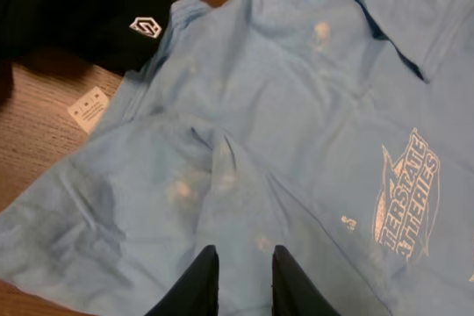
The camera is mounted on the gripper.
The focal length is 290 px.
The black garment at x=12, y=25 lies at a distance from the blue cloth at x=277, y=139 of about 6.8 in.
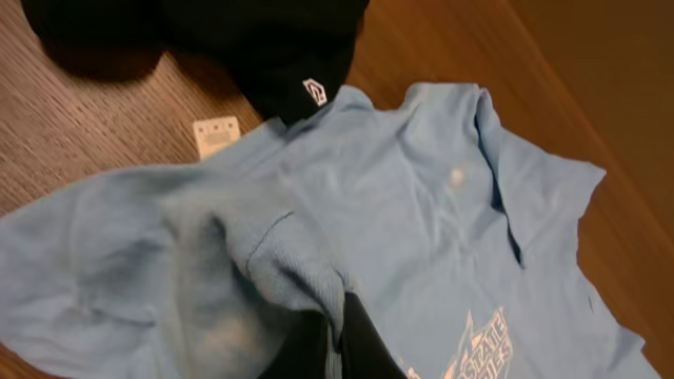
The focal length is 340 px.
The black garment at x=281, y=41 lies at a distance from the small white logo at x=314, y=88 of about 1.4 in.
